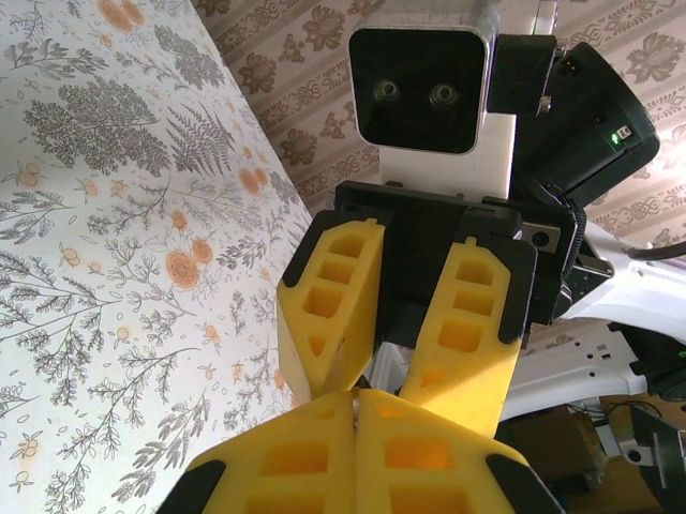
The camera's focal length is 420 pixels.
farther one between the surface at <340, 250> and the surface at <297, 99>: the surface at <297, 99>
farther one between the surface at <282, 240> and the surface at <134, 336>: the surface at <282, 240>
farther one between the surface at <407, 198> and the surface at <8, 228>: the surface at <8, 228>
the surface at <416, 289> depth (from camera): 6.6 inches
